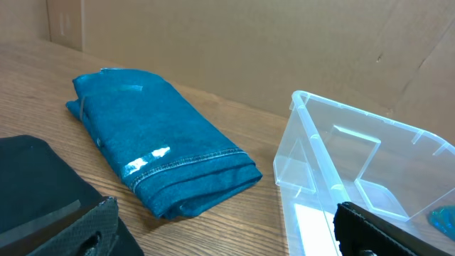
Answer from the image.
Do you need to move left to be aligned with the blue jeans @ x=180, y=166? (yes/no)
Yes
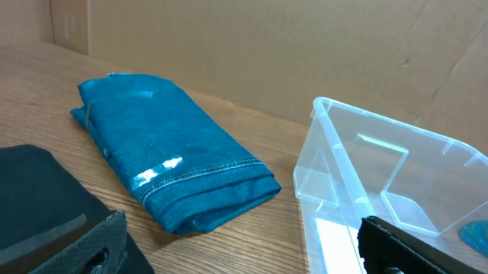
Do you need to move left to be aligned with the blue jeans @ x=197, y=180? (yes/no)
Yes
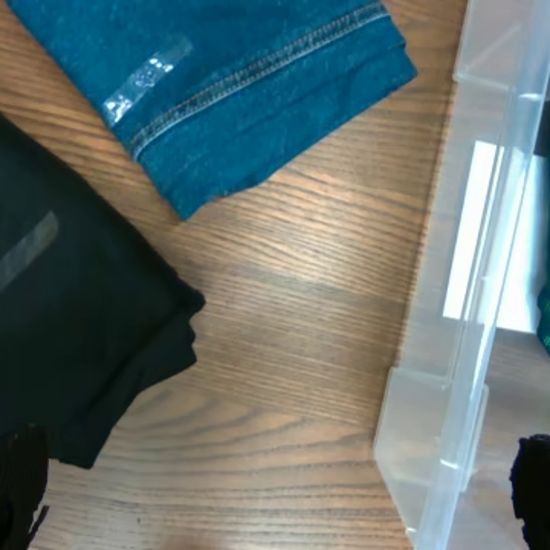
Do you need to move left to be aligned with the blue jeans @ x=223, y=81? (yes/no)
Yes
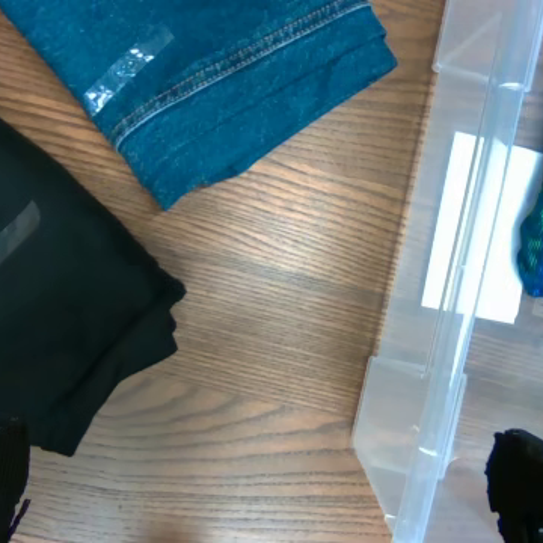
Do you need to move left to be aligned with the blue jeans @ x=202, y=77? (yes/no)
Yes
